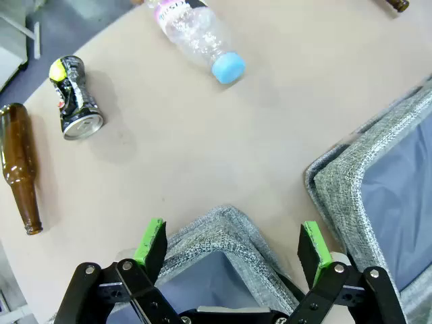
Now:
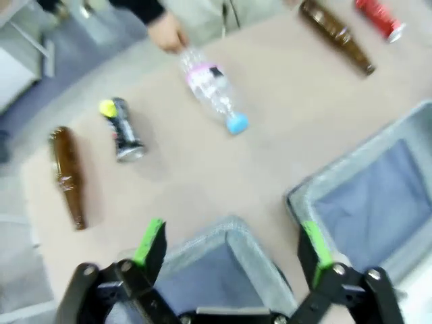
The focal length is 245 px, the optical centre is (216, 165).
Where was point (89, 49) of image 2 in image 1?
[76, 25]
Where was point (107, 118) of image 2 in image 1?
[55, 83]
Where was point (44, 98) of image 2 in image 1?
[34, 82]
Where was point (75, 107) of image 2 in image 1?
hidden
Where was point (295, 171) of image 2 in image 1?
[319, 135]
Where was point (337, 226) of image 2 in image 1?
[381, 216]
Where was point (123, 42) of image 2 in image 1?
[110, 13]
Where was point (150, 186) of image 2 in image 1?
[112, 169]
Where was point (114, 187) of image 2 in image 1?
[70, 174]
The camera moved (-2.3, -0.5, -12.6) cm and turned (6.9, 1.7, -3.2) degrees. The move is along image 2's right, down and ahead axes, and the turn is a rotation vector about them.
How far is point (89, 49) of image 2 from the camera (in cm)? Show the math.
Same point in image 1: (76, 25)
Lens distortion: too large to triangulate
Estimated depth ~ 163.4 cm
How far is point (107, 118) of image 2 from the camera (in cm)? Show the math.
Same point in image 1: (55, 83)
Lens distortion: too large to triangulate
Estimated depth ~ 37.6 cm
